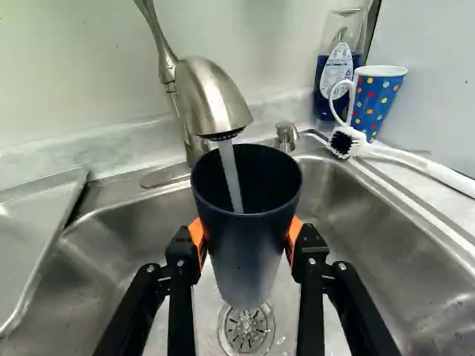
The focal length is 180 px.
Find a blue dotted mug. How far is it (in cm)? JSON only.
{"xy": [375, 85], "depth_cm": 31.9}
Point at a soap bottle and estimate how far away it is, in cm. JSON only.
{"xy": [340, 55], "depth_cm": 35.8}
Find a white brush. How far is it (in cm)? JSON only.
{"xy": [349, 142], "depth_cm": 33.9}
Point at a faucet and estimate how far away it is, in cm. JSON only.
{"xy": [210, 109], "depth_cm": 12.7}
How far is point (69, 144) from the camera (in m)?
0.358
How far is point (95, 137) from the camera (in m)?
0.366
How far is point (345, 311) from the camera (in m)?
0.105
